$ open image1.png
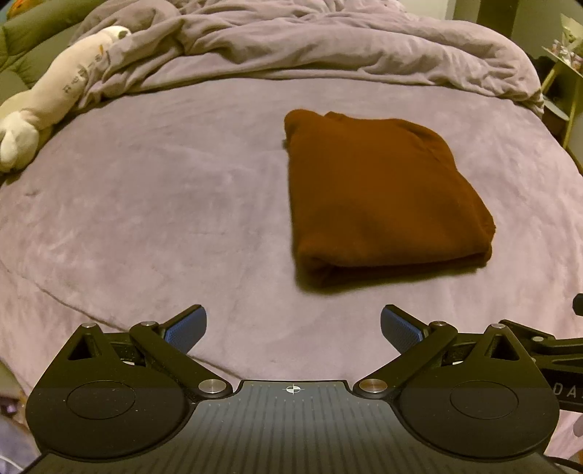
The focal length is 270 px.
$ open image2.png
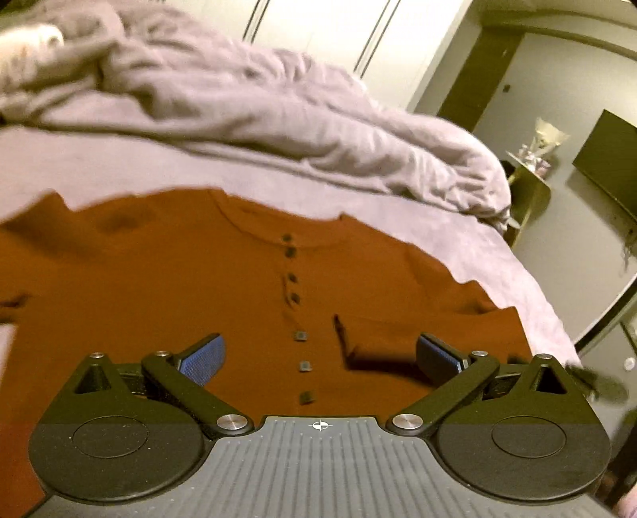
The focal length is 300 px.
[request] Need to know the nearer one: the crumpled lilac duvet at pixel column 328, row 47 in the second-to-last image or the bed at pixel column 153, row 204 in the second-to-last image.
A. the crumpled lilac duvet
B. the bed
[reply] B.
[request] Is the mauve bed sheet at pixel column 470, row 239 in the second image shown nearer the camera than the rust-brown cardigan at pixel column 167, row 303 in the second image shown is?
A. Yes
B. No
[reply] B.
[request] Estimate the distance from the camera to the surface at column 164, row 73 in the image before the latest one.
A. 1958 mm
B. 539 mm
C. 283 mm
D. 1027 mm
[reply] B.
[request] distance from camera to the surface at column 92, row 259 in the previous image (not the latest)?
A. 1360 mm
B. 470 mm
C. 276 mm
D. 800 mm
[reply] C.
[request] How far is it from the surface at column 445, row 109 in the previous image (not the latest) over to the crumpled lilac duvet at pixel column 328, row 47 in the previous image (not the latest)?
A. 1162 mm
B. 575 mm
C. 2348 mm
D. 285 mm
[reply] D.
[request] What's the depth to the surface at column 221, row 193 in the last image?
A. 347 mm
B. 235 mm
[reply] A.
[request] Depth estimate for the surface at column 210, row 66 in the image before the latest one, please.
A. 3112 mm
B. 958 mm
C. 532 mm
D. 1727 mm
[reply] C.
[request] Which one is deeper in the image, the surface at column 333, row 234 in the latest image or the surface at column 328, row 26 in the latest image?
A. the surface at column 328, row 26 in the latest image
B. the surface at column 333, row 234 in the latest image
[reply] A.
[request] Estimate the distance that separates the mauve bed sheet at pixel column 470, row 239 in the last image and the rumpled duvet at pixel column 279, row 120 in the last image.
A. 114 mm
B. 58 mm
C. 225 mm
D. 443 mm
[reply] D.
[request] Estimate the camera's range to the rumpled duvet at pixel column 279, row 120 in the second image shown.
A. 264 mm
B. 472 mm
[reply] B.
